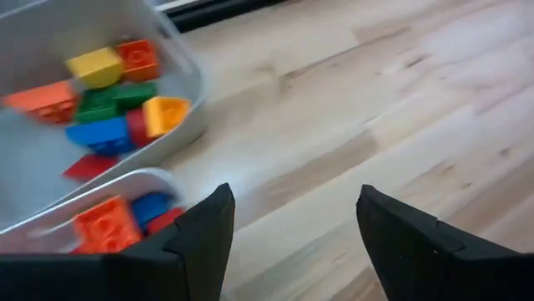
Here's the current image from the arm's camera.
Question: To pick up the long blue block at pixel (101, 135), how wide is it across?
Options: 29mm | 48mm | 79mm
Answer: 29mm

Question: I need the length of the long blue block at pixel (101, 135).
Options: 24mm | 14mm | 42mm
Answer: 42mm

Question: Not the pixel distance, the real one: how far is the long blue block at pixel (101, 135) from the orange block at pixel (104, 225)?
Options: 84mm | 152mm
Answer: 84mm

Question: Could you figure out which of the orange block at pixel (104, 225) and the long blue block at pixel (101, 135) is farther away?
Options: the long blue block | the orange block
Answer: the long blue block

